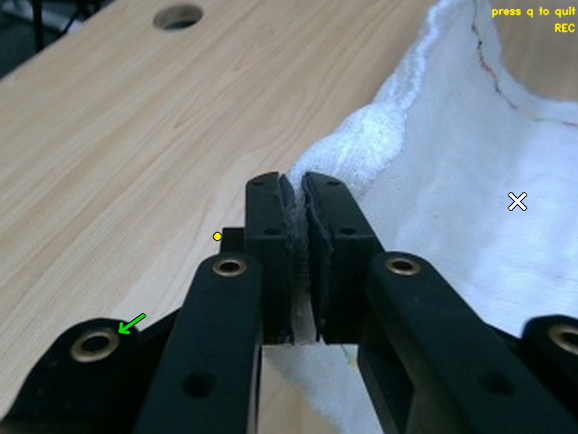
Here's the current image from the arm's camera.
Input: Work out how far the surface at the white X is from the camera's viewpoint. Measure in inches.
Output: 9.3
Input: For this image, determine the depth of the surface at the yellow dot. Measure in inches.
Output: 9.1
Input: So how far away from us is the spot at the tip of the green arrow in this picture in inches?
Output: 2.4
